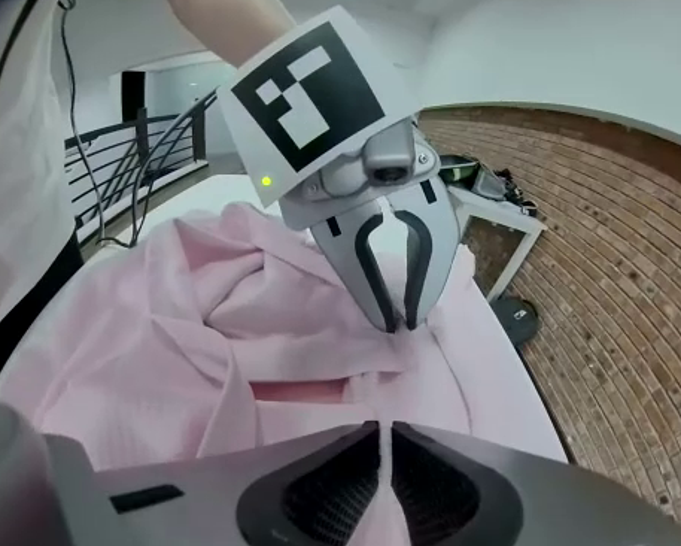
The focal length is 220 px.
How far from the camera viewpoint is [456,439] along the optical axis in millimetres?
70

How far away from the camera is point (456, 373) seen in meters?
0.160

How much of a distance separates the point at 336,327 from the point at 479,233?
1.836 metres

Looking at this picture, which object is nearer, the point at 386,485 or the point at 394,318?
the point at 386,485

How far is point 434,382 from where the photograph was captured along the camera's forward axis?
0.154 meters

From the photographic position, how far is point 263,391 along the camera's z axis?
14.6 cm

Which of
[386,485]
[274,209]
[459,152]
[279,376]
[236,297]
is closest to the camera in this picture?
[386,485]

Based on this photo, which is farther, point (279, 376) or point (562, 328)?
point (562, 328)

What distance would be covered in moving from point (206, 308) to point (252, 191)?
42.8 cm

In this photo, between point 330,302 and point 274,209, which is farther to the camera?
point 274,209

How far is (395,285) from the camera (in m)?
0.250

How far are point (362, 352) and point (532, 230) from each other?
136.3 cm

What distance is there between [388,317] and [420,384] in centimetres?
6.0

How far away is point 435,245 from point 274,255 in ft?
0.525

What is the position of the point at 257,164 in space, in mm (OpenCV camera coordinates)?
(-41, -52, 106)

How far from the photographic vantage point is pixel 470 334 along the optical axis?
0.198 metres

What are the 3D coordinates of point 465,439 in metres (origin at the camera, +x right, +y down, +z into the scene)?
(0.051, 0.069, 0.069)

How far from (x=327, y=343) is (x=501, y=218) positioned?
1.200 m

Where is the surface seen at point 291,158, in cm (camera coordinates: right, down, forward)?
(-2.4, -5.4, 10.5)

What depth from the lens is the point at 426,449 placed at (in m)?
0.066

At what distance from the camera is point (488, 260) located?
57.28 inches

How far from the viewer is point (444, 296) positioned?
24.4cm

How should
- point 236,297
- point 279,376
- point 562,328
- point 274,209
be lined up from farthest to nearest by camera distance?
point 562,328
point 274,209
point 236,297
point 279,376
